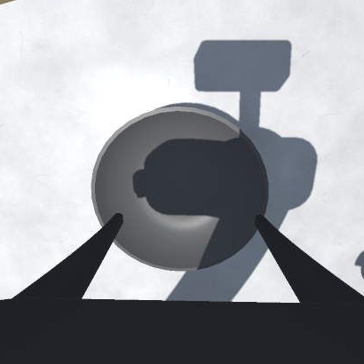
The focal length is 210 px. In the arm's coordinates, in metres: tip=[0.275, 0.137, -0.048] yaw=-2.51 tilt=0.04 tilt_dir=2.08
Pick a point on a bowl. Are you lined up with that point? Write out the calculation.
Bowl: pixel (180, 188)
Where the gripper would land: (188, 195)
Offset right in the picture: about -0.007 m
Offset up in the picture: about 0.007 m
Picture right, in the arm's axes = (cos(yaw), sin(yaw)) = (cos(-2.51), sin(-2.51)) = (-0.807, -0.590)
Picture up, in the arm's axes = (-sin(yaw), cos(yaw)) = (0.590, -0.807)
Move = offset right * picture right + offset up * picture up = -0.007 * (-0.807, -0.590) + 0.007 * (0.590, -0.807) = (0.010, -0.002) m
New position = tip + move = (0.275, 0.137) + (0.010, -0.002) = (0.285, 0.135) m
Distance to move = sqrt(0.010^2 + (-0.002)^2) = 0.010 m
Lined up (within 0.02 m)? 0.010 < 0.02, so yes
